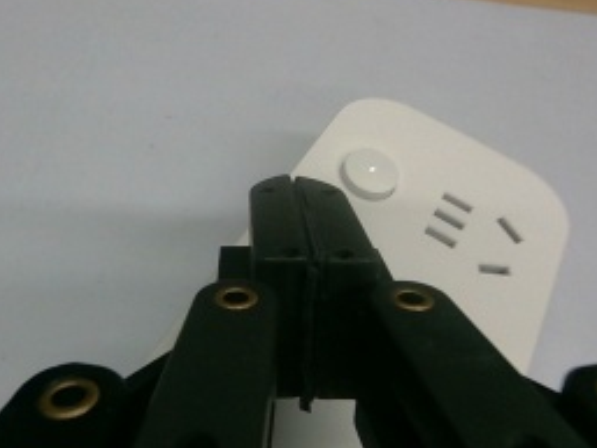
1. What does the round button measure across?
Something like 15 mm.
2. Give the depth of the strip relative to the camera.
About 122 mm from the camera.
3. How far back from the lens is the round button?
Somewhere near 131 mm.
